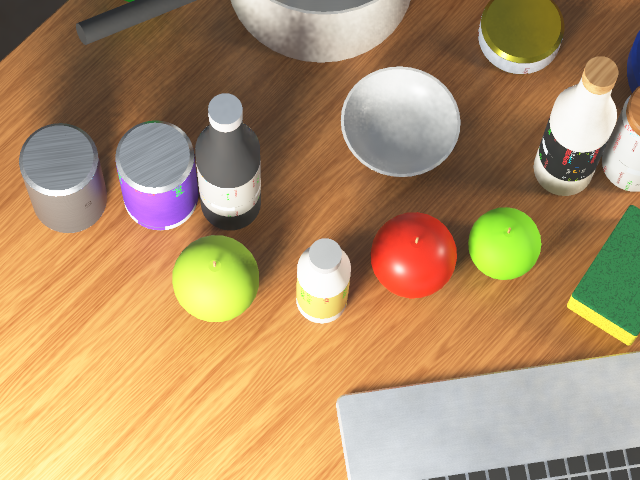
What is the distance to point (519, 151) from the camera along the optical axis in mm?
1876

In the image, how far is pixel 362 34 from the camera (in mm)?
1860

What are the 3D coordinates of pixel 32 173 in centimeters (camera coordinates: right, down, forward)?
(-26.8, -6.2, 173.8)

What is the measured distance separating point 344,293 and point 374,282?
79 mm

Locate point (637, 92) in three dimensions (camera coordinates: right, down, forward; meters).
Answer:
(0.298, -0.138, 1.746)

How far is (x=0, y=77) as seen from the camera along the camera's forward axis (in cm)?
189.0

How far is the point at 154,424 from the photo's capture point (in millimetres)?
1773

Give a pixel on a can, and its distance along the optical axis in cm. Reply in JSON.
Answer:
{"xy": [157, 175], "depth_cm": 174.0}

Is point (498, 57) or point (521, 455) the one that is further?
point (498, 57)

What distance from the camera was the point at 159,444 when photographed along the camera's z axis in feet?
5.797

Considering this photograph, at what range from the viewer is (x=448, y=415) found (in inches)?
69.71

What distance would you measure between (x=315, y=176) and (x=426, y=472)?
320 millimetres

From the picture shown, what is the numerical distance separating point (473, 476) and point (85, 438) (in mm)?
369

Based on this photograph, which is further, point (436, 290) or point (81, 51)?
point (81, 51)

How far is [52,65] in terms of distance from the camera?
6.219 feet

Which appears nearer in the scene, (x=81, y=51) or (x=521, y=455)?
(x=521, y=455)

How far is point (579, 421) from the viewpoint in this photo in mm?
1772

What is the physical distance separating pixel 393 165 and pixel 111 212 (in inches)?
11.19
